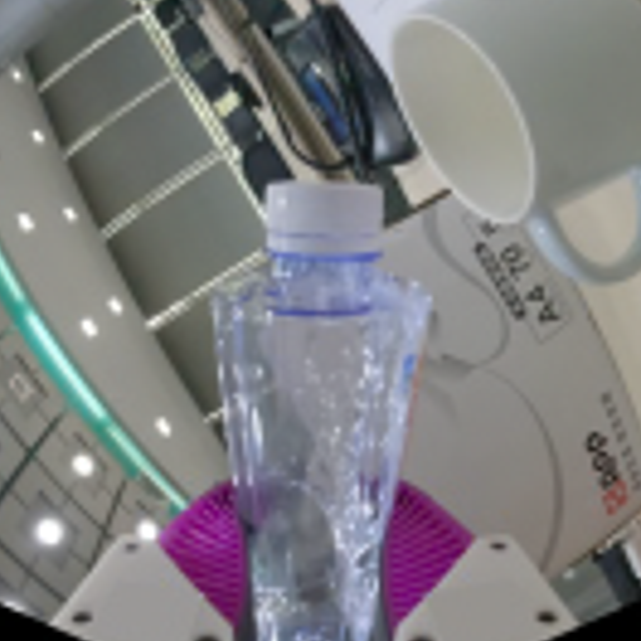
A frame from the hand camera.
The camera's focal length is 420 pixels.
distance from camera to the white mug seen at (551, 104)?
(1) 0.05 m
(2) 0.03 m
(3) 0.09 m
3
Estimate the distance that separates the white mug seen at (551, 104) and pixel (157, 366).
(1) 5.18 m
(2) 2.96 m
1
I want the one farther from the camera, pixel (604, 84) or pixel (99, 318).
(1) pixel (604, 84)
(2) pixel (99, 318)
2
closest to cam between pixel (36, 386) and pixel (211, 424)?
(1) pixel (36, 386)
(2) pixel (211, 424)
1
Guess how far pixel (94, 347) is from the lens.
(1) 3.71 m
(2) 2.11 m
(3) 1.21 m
1
